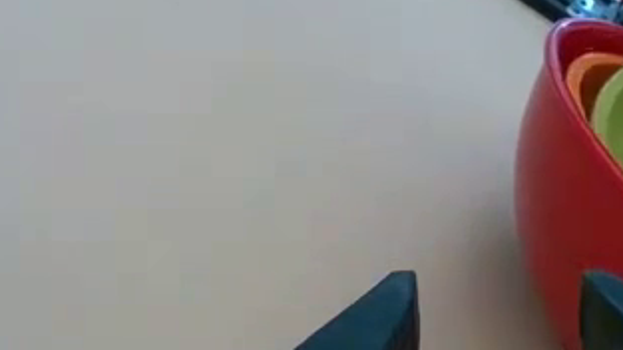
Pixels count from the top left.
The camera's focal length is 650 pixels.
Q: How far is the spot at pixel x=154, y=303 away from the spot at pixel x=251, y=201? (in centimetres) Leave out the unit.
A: 7.7
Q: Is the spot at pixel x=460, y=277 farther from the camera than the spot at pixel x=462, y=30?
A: no
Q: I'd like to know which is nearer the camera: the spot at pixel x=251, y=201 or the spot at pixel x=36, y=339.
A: spot at pixel x=36, y=339
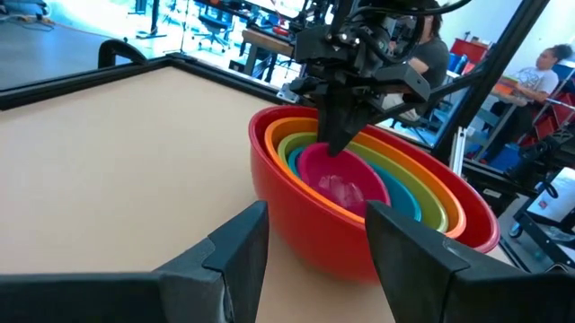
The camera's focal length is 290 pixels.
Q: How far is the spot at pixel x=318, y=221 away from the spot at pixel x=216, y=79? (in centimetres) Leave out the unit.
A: 67.2
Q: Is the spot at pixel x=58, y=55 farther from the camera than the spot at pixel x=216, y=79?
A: yes
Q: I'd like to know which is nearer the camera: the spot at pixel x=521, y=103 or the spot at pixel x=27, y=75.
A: spot at pixel x=27, y=75
